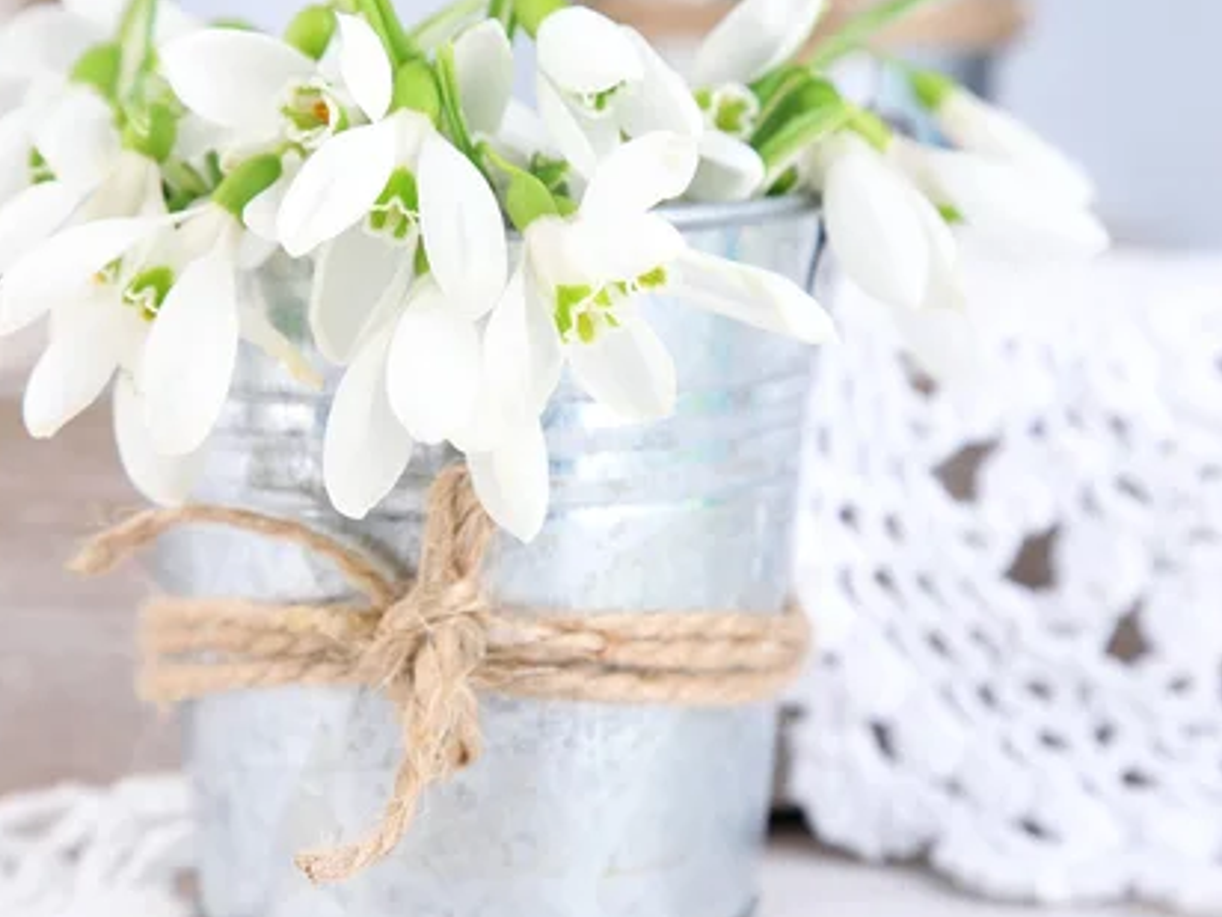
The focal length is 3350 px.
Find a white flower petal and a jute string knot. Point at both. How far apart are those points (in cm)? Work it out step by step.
White flower petal: at (191, 354), depth ≈ 36.4 cm
Jute string knot: at (434, 645), depth ≈ 38.5 cm
Difference in the image plane ≈ 4.2 cm
Depth difference = 38.5 - 36.4 = 2.1 cm
Straight-line distance = √(difference in the image plane² + depth difference²) = √(4.2² + 2.1²) = 4.7 cm
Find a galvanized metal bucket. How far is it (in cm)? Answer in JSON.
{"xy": [544, 779], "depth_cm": 40.0}
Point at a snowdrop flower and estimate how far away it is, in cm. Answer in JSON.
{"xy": [606, 319], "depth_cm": 36.1}
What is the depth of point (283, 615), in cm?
39.9
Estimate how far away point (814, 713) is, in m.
0.468
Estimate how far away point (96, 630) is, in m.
0.485
